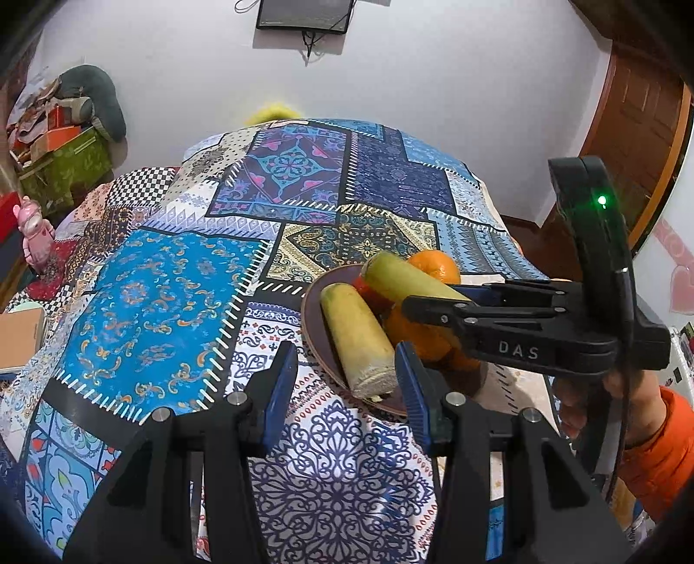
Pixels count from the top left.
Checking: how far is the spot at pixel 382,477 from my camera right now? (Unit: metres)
0.143
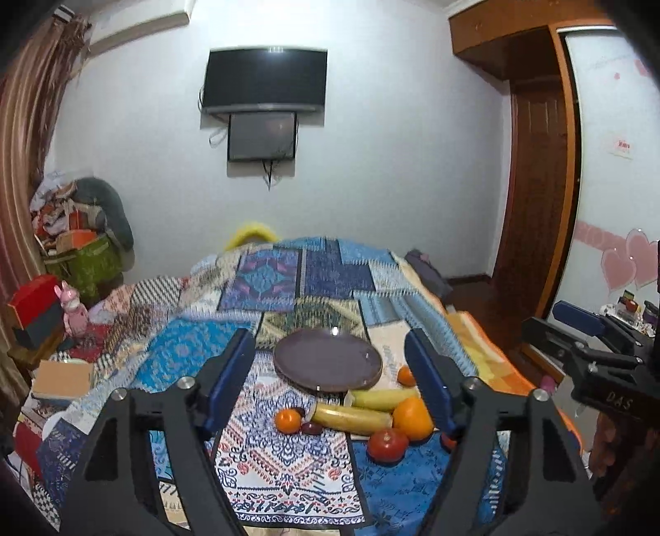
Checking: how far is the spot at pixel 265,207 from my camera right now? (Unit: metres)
1.482
